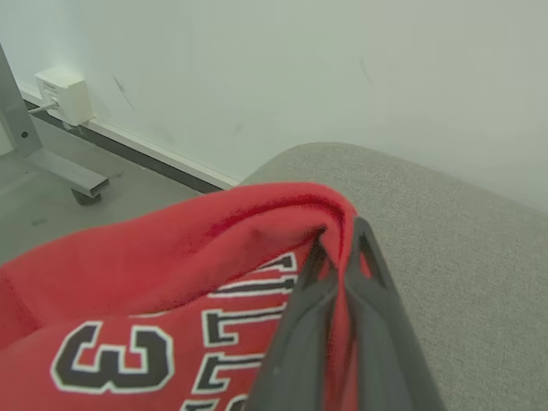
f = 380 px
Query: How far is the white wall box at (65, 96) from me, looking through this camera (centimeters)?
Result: 80.5 cm
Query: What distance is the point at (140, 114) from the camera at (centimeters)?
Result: 75.2 cm
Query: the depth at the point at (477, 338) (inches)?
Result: 9.3 in
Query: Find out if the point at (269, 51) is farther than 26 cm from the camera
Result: yes
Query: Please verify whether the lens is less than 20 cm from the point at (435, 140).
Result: no
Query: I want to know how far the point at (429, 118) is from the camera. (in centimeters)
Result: 46.8 cm
